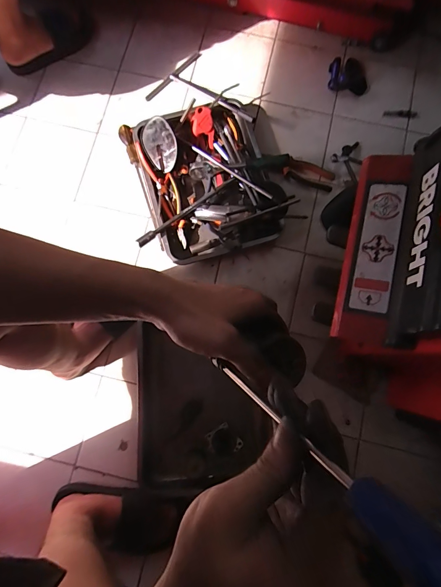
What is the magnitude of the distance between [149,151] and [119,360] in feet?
1.736

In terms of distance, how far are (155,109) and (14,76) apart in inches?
15.91

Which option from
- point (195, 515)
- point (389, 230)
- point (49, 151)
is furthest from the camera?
point (49, 151)

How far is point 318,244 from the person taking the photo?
0.845 meters

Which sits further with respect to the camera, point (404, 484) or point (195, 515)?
point (404, 484)

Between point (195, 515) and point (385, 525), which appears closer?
point (195, 515)

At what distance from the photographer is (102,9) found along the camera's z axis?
38.15 inches

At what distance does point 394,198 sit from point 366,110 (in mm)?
492

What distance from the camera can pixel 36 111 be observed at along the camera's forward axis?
90.8cm

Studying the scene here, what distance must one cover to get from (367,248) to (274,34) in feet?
2.595

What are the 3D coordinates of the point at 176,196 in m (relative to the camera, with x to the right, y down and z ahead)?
(-0.111, -0.245, 0.842)

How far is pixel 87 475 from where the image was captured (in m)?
0.740

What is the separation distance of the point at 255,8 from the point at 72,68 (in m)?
0.553

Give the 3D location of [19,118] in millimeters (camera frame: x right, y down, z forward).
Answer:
(-548, -478, 907)

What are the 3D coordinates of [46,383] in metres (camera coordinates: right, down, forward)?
(-0.409, 0.210, 0.782)

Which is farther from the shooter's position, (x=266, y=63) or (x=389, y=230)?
(x=266, y=63)

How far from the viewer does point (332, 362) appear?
2.486 ft

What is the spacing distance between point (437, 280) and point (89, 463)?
77.1 cm

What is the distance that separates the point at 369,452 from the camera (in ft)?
2.443

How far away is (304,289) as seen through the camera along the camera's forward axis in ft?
2.632

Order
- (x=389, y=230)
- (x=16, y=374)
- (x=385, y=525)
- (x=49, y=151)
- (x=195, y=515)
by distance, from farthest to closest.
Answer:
(x=49, y=151) > (x=16, y=374) > (x=385, y=525) > (x=389, y=230) > (x=195, y=515)

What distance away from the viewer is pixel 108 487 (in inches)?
28.54

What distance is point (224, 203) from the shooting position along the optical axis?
2.683ft
